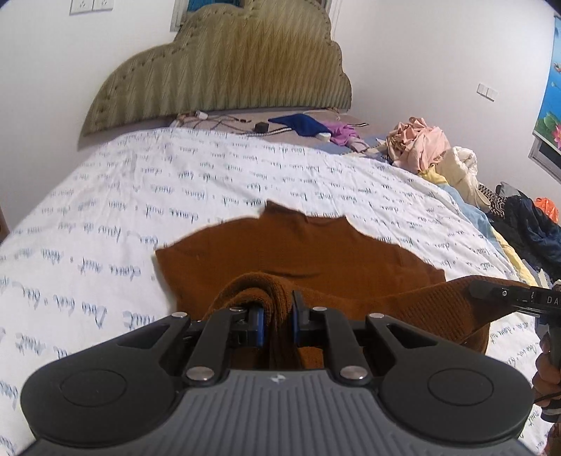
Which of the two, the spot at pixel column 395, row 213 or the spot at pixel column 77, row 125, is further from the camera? the spot at pixel column 77, row 125
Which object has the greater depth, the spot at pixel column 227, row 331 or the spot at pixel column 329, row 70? the spot at pixel column 329, row 70
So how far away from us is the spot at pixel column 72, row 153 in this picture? approx. 29.2 inches
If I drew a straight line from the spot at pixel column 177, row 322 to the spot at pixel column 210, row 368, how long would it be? approx. 1.2 inches
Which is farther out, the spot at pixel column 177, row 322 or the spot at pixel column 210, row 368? the spot at pixel column 177, row 322
